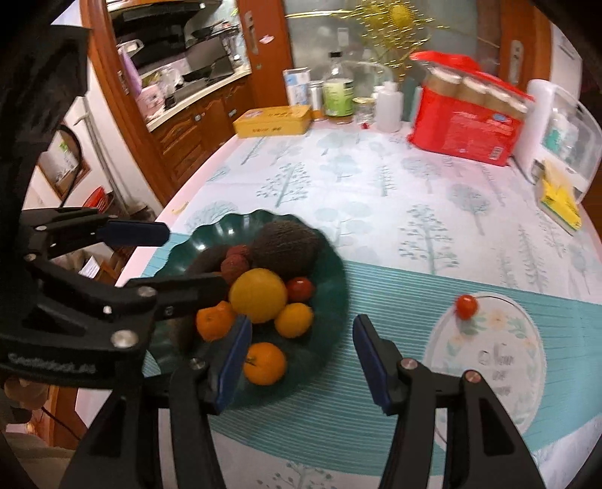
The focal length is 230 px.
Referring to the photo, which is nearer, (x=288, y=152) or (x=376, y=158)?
(x=376, y=158)

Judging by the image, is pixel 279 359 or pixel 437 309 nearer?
pixel 279 359

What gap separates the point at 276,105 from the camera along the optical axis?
0.589 meters

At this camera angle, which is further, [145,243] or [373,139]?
[373,139]

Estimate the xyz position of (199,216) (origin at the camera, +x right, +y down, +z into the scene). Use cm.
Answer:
(-17.2, -7.2, 35.4)

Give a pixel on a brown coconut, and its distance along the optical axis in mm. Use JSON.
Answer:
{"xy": [286, 246], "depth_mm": 227}

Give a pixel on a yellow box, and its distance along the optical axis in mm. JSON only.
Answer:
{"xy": [273, 120], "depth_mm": 471}

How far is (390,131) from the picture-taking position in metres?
0.467

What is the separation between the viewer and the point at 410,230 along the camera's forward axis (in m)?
0.288

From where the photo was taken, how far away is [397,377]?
7.2 cm

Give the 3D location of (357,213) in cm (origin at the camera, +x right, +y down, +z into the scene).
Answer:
(7.8, -6.4, 31.5)

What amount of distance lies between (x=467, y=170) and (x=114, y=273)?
1.548m

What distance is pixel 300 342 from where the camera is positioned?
0.213 m

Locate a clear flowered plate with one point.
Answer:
(489, 361)

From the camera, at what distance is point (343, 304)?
8.43 inches

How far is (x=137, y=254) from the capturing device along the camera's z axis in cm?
32.6

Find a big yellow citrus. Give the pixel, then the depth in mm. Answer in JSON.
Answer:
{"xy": [258, 295], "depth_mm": 198}

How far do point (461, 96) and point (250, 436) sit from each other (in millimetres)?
604

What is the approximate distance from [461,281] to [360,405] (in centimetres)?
18.8

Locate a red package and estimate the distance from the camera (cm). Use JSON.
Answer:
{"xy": [463, 128], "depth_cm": 32.6}

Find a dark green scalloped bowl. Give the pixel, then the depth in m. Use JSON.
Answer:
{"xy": [211, 233], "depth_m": 0.295}

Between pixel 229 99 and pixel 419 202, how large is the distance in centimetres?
179.5

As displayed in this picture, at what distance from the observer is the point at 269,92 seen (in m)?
0.564
